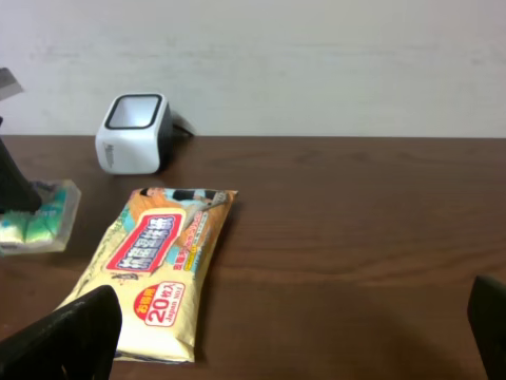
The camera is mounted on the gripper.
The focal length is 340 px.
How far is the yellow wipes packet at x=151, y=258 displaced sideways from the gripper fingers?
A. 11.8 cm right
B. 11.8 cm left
B.

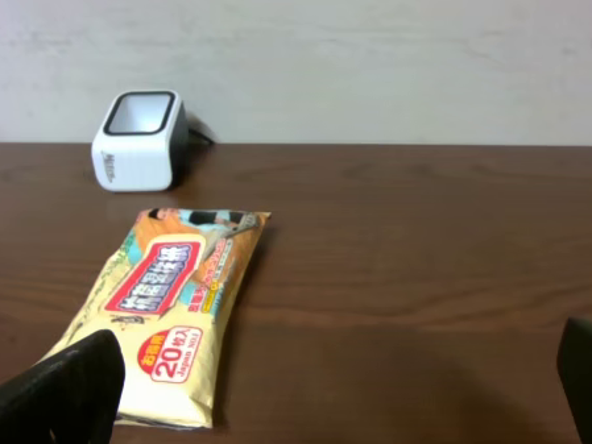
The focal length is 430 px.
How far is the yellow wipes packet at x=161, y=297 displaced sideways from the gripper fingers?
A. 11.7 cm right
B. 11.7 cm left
B.

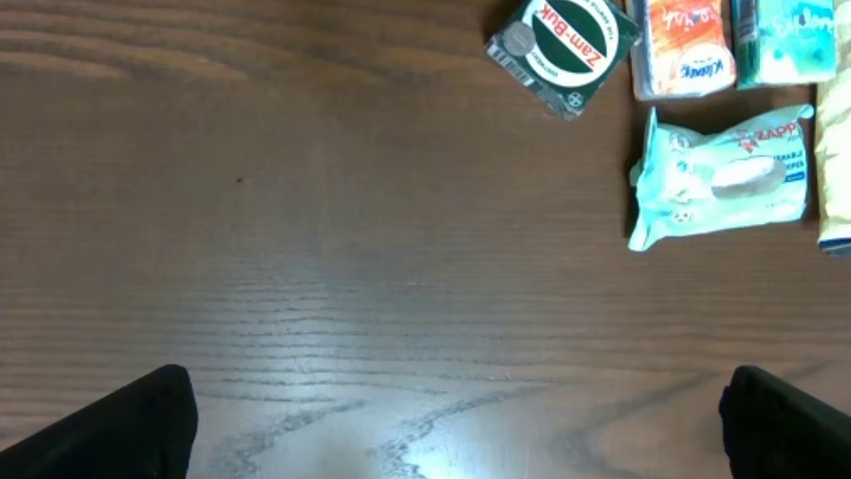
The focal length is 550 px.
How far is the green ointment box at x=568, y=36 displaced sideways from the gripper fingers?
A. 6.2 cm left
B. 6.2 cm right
B.

